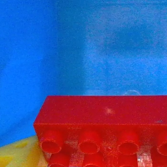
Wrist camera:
What's the fingertip-to-target distance if the target is the red brick at (110, 122)?
Answer:
Distance is 0.025 m.
